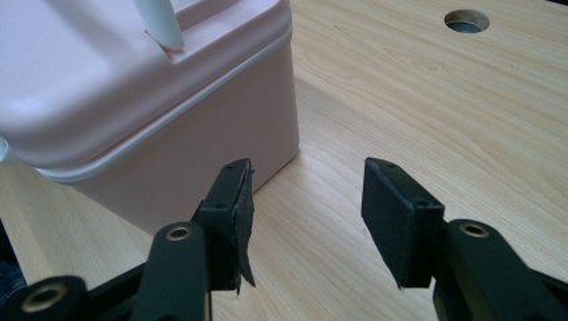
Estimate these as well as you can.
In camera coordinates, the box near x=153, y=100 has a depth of one hundred thirty-three millimetres.
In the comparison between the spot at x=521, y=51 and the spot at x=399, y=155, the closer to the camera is the spot at x=399, y=155.
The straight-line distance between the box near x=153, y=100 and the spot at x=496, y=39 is three hundred seventy-two millimetres.
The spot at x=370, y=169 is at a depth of ninety-eight millimetres.
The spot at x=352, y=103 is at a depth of two hundred ninety-nine millimetres.
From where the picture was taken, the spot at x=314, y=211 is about two hundred forty-one millimetres away.
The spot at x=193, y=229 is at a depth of seventy millimetres.
